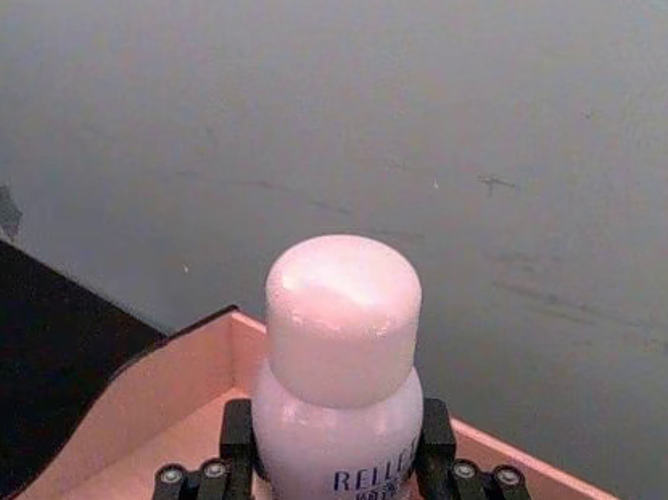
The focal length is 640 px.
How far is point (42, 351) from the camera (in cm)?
58.4
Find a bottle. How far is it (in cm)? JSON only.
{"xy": [338, 396], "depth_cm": 13.1}
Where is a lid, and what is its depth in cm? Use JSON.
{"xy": [343, 291], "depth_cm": 12.6}
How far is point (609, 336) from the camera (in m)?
0.329
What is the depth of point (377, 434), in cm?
13.6
